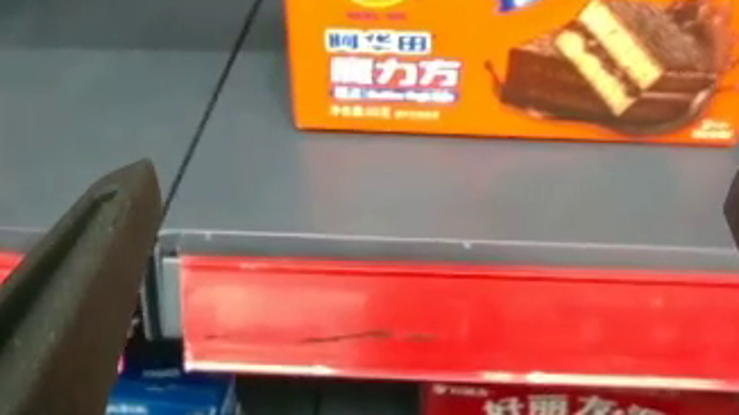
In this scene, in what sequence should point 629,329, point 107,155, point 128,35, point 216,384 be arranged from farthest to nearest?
point 216,384
point 128,35
point 107,155
point 629,329

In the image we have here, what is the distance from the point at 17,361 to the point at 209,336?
0.593 ft

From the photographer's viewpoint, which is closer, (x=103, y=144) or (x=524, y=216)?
(x=524, y=216)

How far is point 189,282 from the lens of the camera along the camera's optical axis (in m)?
0.25

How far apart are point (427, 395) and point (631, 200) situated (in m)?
0.38

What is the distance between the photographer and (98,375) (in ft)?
0.32

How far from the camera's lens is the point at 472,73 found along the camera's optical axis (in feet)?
0.91

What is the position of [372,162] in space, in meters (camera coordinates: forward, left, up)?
(0.283, -0.002, 0.017)

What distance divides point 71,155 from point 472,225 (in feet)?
0.53

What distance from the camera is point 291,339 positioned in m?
0.26

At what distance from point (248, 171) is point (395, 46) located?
72 millimetres

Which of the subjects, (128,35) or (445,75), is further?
(128,35)

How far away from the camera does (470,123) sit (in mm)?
290

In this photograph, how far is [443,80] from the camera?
0.922 ft

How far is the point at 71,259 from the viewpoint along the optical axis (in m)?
0.10

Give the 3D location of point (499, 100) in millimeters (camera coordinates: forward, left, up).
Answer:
(284, -50, 41)

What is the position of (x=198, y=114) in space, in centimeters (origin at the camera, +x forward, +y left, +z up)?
(31.4, 7.1, 3.9)

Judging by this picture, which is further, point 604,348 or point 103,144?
point 103,144

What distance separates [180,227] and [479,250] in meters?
0.10

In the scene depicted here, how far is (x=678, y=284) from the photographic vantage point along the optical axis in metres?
0.24

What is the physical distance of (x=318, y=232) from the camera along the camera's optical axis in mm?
252

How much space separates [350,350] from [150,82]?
0.16 metres

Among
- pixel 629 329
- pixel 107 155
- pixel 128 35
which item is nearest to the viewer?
pixel 629 329
